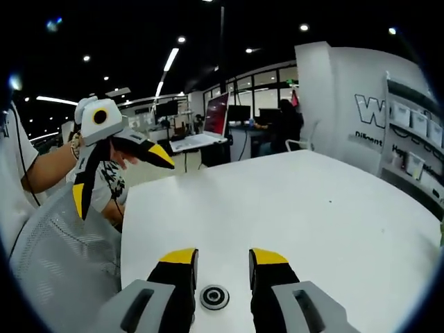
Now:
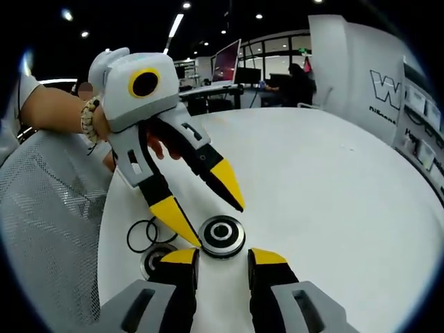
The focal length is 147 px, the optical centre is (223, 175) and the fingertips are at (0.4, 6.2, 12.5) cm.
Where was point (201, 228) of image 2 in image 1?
[201, 292]
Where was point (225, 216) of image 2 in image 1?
[216, 286]
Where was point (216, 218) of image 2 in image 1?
[210, 287]
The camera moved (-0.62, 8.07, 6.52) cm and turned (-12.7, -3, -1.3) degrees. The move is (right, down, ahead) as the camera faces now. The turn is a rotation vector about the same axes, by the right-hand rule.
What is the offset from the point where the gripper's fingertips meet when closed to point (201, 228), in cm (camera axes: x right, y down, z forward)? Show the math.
Same point in image 1: (201, 292)
Lens distortion: too large to triangulate
Depth by eye ≈ 13.1 cm
Right of the camera ≈ -2.1 cm
Down from the camera ≈ 5.0 cm
Offset = (right, down, depth) - fingertips = (-2.1, 5.0, 13.1) - (0.4, 6.2, 12.5) = (-2.5, -1.2, 0.6) cm
Between the fingers? maybe
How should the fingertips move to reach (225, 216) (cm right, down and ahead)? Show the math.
Same point in image 1: (216, 286)
Lens distortion: too large to triangulate
Depth by eye ≈ 14.0 cm
Right of the camera = (x - centre x) * depth / focal length = (225 - 223) * 14.0 / 147 = 0.2 cm
Down from the camera = (y - centre y) * depth / focal length = (216 - 175) * 14.0 / 147 = 3.9 cm
Offset = (right, down, depth) - fingertips = (0.2, 3.9, 14.0) - (0.4, 6.2, 12.5) = (-0.2, -2.3, 1.5) cm
Between the fingers? no
